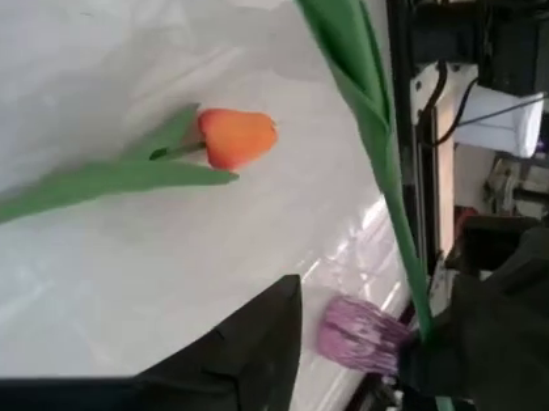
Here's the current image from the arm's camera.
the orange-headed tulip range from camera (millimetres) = 233
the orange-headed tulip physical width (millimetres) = 41
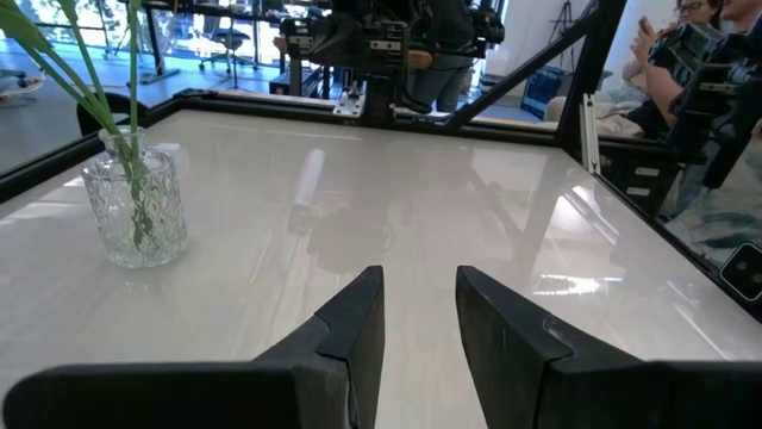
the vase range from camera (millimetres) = 300
